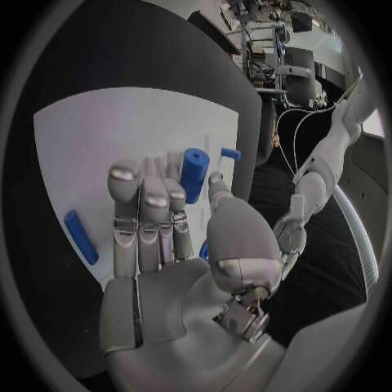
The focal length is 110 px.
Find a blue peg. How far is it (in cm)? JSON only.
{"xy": [193, 173], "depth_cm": 13.5}
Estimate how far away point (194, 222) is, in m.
0.229
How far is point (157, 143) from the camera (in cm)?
12.2
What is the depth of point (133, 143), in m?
0.101
